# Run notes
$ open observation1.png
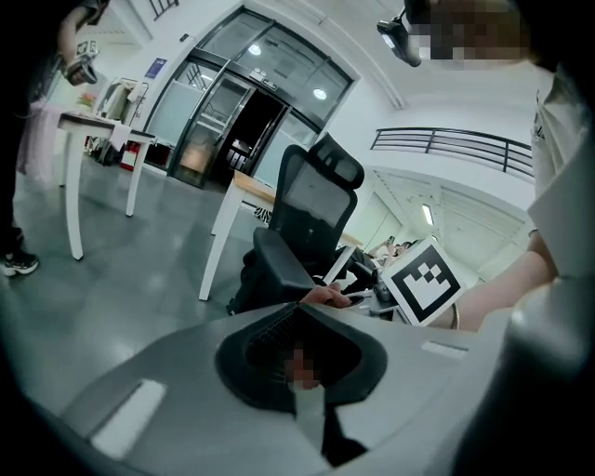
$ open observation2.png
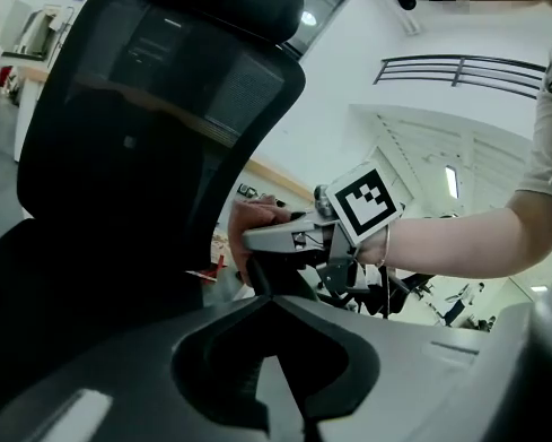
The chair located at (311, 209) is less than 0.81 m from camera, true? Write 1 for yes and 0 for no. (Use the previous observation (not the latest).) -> 1
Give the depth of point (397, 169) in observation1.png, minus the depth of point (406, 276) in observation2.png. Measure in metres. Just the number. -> 1.45
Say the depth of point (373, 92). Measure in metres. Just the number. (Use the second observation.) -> 2.23
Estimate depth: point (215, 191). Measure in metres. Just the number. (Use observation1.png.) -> 2.77
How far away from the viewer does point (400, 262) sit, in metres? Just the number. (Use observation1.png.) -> 0.11
